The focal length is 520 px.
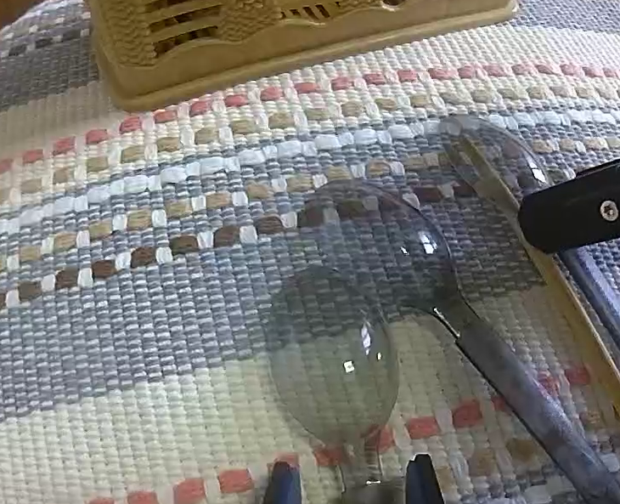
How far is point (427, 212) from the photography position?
16.2 cm

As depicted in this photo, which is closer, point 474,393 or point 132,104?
point 474,393

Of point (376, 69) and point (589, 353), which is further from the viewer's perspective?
point (376, 69)

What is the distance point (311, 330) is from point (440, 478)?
53 millimetres

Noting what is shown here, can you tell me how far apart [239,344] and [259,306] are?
0.041 ft

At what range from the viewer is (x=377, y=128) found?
0.178 meters

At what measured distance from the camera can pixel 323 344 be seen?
14.0 cm

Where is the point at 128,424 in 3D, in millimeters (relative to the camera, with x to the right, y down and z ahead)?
(-49, 44, 128)

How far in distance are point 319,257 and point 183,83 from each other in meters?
0.084

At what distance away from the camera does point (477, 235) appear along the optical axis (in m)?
0.159

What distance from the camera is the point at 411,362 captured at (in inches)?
5.47

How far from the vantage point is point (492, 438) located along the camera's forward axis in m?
0.129

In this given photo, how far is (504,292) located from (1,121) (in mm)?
196

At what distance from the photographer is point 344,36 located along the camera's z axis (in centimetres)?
18.9

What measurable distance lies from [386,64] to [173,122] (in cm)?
8.3

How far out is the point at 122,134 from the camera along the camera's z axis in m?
0.174

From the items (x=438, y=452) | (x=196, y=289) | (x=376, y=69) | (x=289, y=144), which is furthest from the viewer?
(x=376, y=69)

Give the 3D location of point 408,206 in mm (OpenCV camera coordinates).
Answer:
(30, -15, 161)

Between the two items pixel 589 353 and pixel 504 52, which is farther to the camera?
pixel 504 52

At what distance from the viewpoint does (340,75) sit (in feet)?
0.625

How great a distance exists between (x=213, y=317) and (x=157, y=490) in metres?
0.050

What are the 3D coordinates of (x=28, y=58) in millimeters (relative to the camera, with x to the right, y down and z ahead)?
(-124, -90, 196)

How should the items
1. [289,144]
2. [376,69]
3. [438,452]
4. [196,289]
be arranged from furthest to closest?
[376,69]
[289,144]
[196,289]
[438,452]
